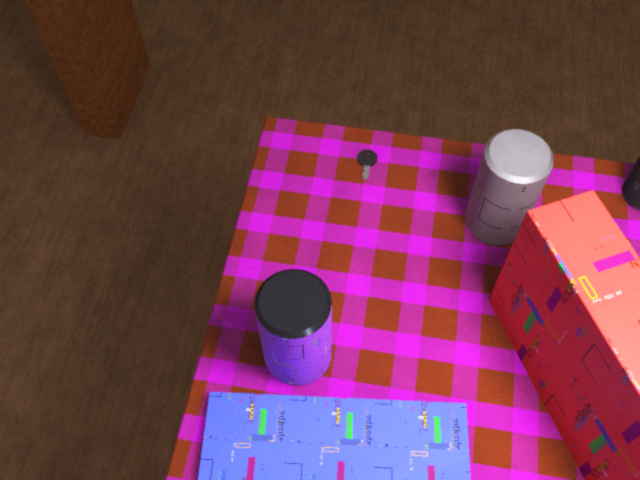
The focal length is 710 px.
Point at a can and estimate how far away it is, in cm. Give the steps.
Pixel: (295, 325)
Edge pixels: (258, 327), (331, 327)
Apparent span = 331 - 258 = 73 px
True span ≈ 6.3 cm
Depth = focal length * true span / apparent span = 710 * 6.3 / 73 = 61.3 cm
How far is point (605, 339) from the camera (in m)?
0.53
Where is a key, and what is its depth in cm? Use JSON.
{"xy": [366, 161], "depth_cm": 82.9}
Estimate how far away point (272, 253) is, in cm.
76.9
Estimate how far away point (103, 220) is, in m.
1.89
